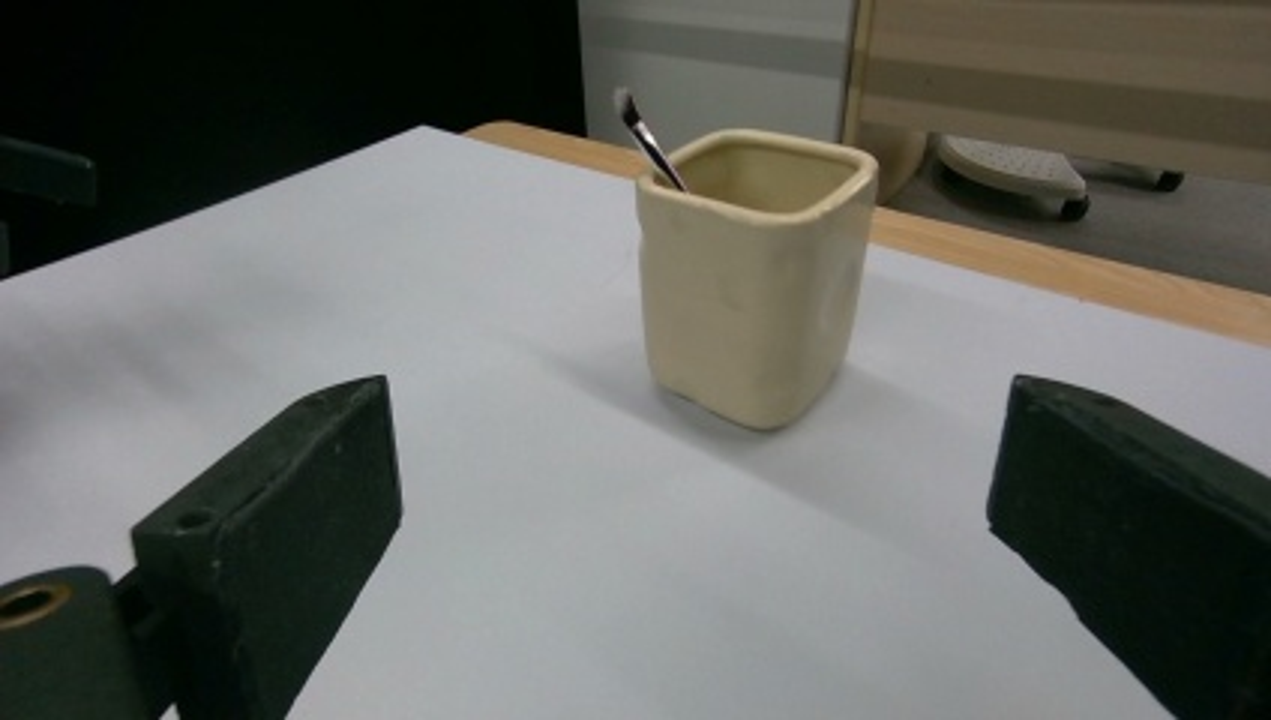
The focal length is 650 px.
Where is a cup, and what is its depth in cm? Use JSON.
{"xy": [753, 241], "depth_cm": 23.2}
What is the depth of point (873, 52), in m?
1.37
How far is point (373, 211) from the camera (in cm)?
51.4
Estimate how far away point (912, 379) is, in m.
0.32
